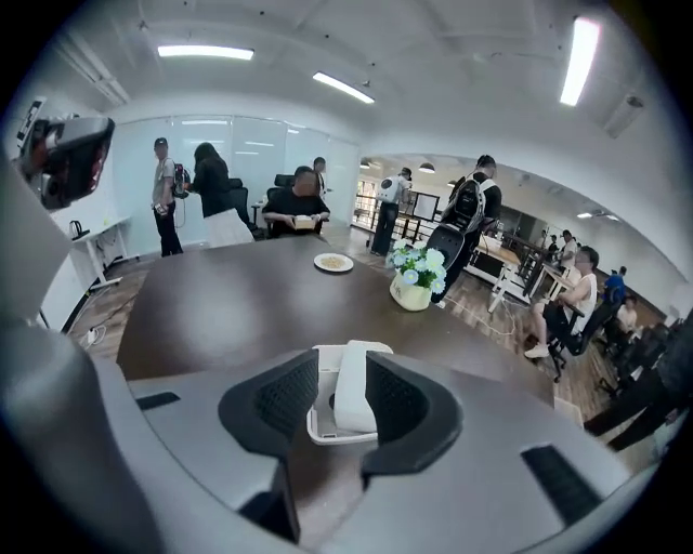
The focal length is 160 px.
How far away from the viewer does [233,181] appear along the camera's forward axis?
2080 mm

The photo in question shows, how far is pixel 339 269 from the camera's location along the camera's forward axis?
587 mm

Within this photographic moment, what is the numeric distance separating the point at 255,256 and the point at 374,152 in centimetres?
470.7

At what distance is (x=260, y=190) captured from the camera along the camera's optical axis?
2.905 meters

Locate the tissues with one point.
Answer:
[352, 399]

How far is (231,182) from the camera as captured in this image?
6.787ft

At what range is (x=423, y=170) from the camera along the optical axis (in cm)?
427.9

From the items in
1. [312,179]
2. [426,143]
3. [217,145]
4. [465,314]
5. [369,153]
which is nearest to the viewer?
[312,179]

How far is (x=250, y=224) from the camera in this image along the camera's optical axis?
2.261 m

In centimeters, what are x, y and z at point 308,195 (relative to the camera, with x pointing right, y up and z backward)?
(-35.0, 76.5, -150.0)

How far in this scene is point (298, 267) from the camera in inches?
22.84

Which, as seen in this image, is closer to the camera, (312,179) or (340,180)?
(312,179)

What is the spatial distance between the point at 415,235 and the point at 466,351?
3728 mm

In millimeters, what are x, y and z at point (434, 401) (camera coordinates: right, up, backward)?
(35, -49, -48)

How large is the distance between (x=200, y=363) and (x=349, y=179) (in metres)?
4.818

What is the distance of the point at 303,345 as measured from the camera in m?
0.303

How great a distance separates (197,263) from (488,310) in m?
2.847

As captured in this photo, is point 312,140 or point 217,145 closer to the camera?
point 217,145
